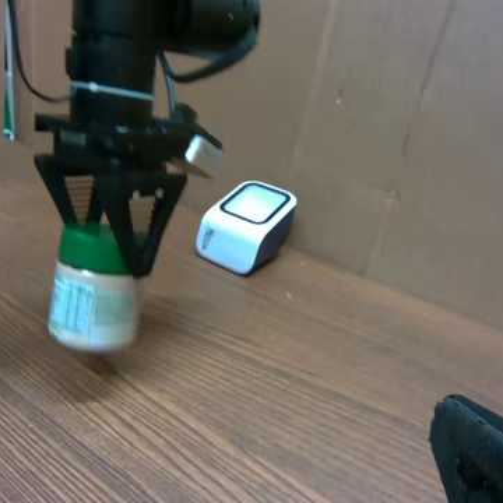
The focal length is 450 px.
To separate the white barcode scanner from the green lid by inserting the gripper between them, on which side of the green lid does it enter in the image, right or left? Right.
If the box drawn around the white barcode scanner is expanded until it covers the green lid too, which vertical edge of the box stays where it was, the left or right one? Right.
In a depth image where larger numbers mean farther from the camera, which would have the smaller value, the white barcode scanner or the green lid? The green lid.
